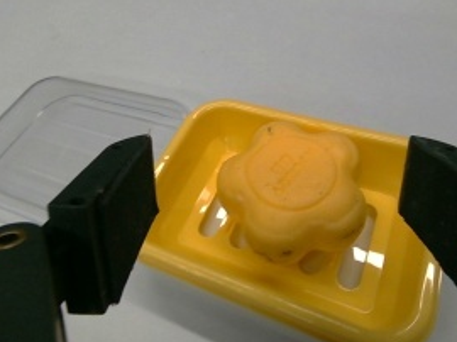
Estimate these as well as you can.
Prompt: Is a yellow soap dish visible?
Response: Yes.

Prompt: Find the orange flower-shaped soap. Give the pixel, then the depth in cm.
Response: (291, 188), 15 cm

